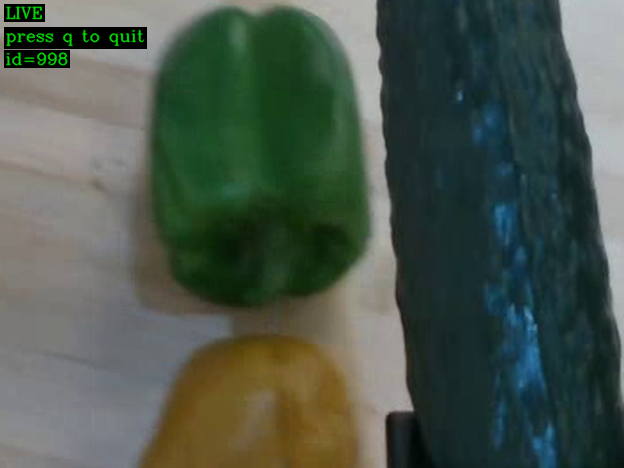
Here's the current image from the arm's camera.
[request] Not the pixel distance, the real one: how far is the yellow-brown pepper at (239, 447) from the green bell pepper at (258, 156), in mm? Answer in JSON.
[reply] {"answer_mm": 82}
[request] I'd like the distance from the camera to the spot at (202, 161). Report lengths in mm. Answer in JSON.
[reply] {"answer_mm": 300}
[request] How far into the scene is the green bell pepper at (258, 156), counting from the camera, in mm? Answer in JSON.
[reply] {"answer_mm": 301}
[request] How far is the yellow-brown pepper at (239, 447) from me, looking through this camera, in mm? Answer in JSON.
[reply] {"answer_mm": 272}
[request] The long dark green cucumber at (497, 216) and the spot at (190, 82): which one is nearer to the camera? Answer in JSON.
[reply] {"answer": "long dark green cucumber at (497, 216)"}
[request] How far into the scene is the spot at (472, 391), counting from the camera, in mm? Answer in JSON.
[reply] {"answer_mm": 147}
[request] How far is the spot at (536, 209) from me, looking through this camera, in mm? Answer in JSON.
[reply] {"answer_mm": 153}
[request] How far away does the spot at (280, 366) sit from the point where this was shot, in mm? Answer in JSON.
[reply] {"answer_mm": 287}
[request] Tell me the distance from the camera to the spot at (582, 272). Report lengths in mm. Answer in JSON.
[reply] {"answer_mm": 152}
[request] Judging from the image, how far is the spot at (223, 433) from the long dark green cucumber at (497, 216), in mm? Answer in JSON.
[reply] {"answer_mm": 142}
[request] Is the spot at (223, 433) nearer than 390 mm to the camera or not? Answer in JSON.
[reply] {"answer": true}
